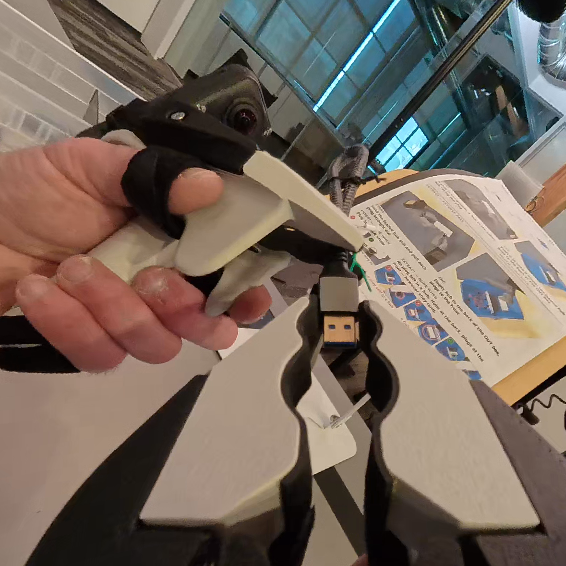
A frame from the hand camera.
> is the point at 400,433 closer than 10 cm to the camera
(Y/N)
Y.
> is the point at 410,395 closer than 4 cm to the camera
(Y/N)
N.
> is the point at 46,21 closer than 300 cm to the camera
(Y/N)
Y.
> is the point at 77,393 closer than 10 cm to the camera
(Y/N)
N.
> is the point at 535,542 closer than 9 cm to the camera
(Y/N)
Y.
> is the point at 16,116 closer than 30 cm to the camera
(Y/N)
N.
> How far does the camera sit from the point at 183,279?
18.3 cm.
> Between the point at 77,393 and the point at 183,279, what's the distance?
22.2 cm.
